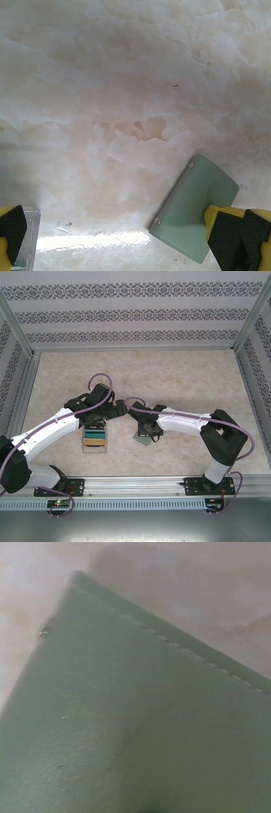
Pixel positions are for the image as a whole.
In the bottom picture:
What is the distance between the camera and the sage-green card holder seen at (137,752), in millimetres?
~93 millimetres
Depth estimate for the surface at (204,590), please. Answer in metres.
~0.102 metres
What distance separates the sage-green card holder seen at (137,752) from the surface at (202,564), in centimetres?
~5.0 centimetres
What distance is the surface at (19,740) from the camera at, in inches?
~3.8 inches
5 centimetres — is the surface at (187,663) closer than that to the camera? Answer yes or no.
no
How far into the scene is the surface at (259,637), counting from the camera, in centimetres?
~10.3 centimetres
